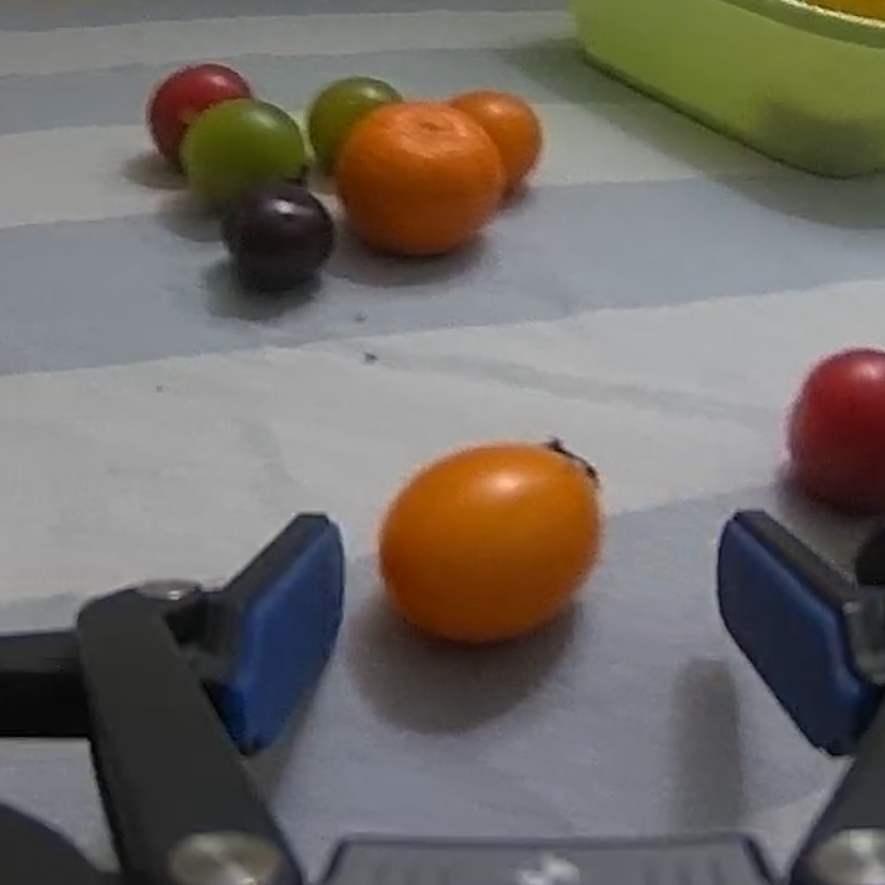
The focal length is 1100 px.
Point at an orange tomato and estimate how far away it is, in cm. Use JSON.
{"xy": [492, 541], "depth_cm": 15.2}
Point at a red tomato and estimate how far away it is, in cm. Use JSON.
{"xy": [868, 429], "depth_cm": 18.8}
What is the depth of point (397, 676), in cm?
15.6
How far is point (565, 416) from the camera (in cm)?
21.6
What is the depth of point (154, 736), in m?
0.076
